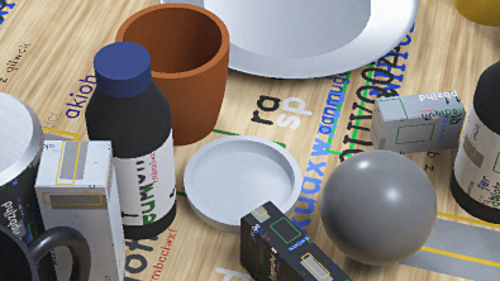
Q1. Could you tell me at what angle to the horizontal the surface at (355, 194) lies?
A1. About 38 deg

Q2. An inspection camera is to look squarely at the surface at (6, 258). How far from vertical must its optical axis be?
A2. About 89 deg

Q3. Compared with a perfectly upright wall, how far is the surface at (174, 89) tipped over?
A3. About 2 deg

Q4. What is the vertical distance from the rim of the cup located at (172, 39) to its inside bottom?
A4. About 6 centimeters

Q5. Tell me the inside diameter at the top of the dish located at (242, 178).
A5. About 7 centimeters

